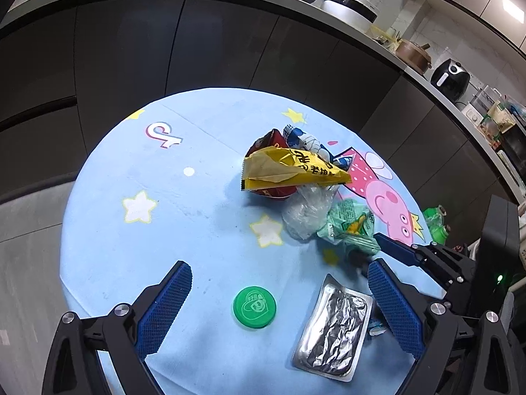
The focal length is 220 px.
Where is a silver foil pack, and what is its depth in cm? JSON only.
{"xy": [328, 348], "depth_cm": 16.8}
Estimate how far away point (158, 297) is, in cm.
7.6
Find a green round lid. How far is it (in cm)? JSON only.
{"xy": [254, 303], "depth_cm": 17.4}
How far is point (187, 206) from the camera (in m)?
0.212
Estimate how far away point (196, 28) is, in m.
0.495
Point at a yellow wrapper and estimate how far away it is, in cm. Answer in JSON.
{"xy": [270, 167], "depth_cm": 20.0}
